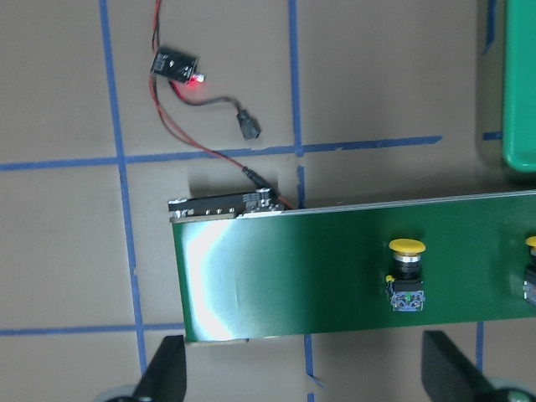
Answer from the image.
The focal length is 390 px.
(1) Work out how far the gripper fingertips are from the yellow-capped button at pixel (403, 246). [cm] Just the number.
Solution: 31.0
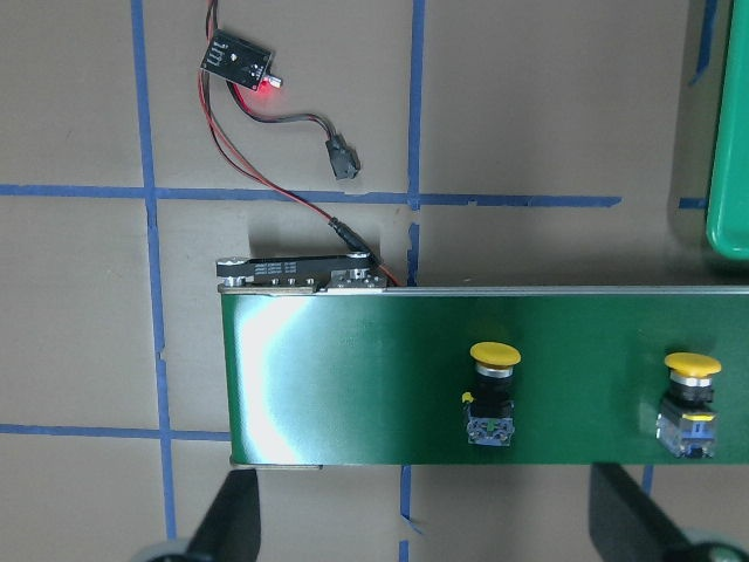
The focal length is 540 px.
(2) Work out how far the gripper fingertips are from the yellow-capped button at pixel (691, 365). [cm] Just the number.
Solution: 34.9
